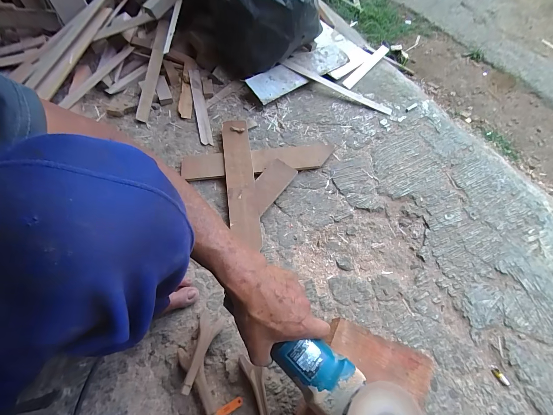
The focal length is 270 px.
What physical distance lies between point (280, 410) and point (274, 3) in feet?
2.643

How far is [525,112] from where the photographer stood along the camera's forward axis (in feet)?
3.067

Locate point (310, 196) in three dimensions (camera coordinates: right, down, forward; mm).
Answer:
(78, -25, 625)

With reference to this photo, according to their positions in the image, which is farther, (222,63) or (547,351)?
(222,63)

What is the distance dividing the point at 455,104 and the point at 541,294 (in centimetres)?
67.9

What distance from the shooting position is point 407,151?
688 mm

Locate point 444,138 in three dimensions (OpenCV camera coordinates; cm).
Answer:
(43.8, -18.1, 71.6)

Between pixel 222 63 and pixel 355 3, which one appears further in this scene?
pixel 355 3

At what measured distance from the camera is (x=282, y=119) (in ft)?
2.352

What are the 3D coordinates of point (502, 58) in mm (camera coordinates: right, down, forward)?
(863, -570, 1048)

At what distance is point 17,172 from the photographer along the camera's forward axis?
13.7cm

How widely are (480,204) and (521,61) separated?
0.837 meters

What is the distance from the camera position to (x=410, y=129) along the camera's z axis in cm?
72.4

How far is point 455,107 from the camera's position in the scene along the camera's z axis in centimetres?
93.4

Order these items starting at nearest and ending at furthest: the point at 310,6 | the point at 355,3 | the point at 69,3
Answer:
1. the point at 310,6
2. the point at 69,3
3. the point at 355,3

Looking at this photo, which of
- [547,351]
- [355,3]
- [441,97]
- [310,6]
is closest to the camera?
[547,351]

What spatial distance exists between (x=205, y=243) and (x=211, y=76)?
601mm

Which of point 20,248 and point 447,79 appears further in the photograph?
point 447,79

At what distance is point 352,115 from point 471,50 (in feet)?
2.494

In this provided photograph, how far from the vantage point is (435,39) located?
3.703 feet

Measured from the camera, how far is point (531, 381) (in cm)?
45.8

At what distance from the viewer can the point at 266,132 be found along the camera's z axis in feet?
2.296

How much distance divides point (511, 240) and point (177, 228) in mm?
688
